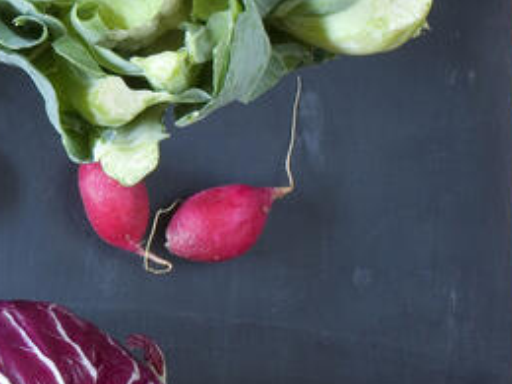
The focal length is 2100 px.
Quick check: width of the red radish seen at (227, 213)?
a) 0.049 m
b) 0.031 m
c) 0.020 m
b
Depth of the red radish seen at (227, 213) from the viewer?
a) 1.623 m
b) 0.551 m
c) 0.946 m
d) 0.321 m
c
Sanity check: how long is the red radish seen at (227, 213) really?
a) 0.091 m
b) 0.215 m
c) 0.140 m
a
